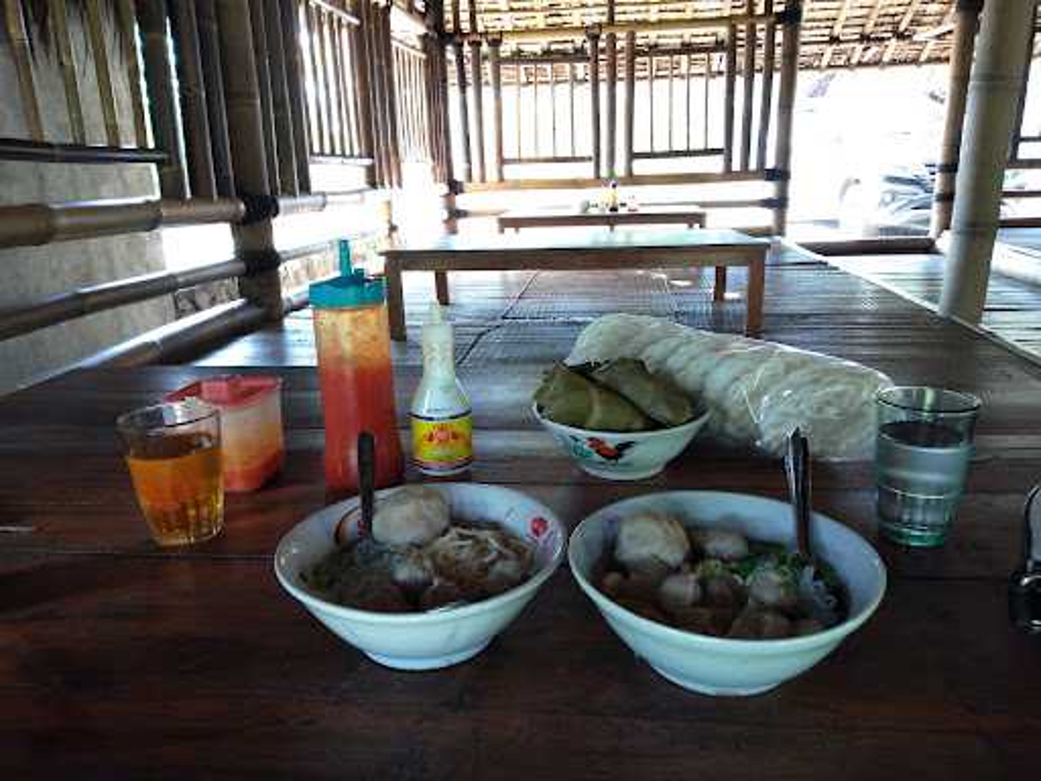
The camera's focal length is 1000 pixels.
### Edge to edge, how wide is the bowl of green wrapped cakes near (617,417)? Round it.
Approximately 0.13 m.

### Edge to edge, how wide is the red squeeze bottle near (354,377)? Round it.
Approximately 0.06 m.

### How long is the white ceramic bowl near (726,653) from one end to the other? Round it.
Approximately 0.17 m.

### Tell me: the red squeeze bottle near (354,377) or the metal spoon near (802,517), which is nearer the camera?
The metal spoon.

